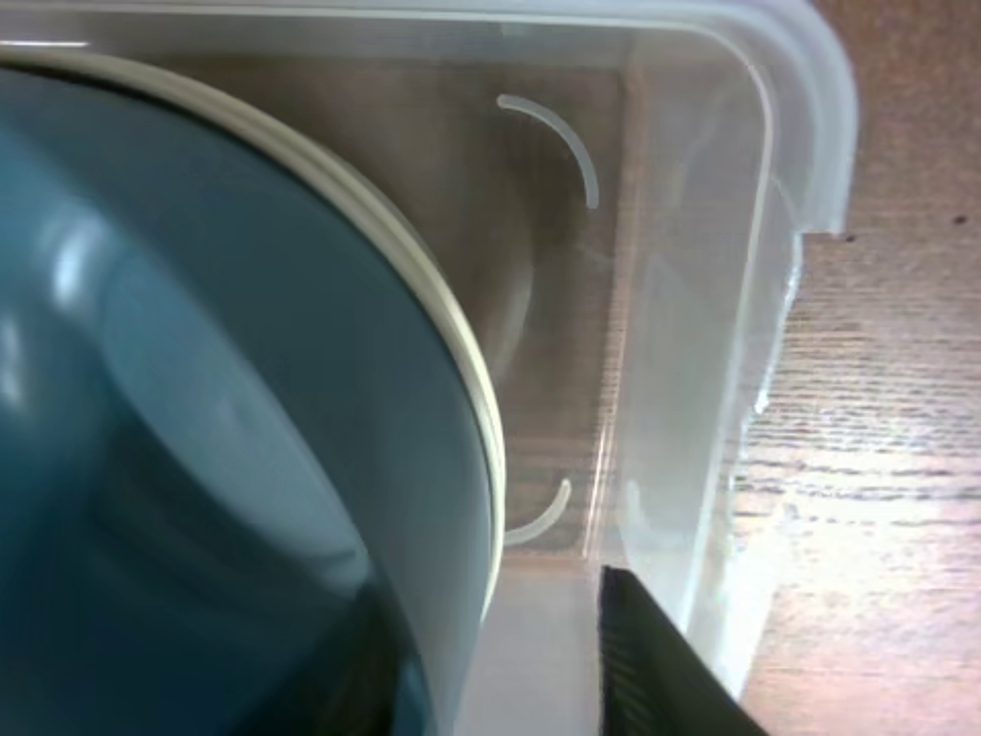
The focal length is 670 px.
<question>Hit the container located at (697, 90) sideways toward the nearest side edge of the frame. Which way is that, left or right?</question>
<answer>right</answer>
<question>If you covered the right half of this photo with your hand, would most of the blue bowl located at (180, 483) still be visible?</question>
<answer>yes</answer>
